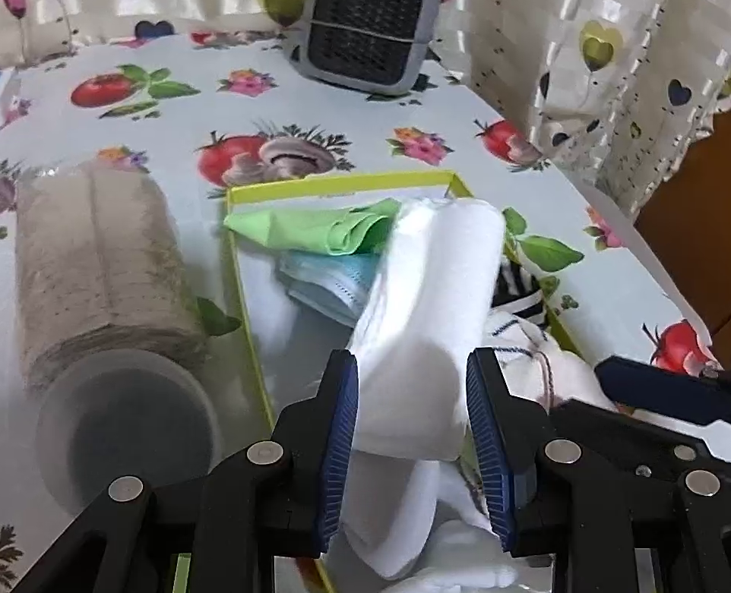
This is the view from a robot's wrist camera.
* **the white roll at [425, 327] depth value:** 15 centimetres.
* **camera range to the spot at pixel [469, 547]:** 15 centimetres.
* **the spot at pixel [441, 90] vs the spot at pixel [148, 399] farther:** The spot at pixel [441, 90].
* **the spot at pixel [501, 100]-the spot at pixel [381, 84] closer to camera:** The spot at pixel [381, 84].
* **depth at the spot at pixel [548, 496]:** 7 centimetres.
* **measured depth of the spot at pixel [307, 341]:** 24 centimetres.
